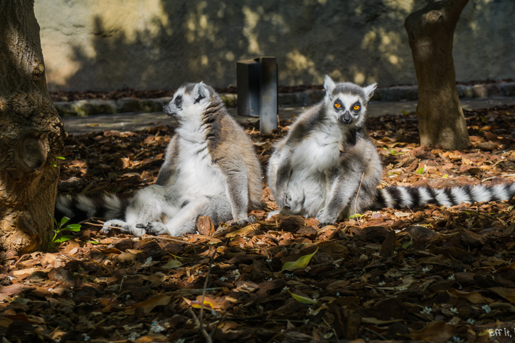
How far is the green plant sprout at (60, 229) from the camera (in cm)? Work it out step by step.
Opposite edges: (48, 213), (48, 249)
Actual size: about 24.9 cm
Size in the image = 249 - 213 = 36 px
Focal length: about 460 px
Depth = focal length * actual size / size in the image = 460 * 24.9 / 36 = 318.2 cm
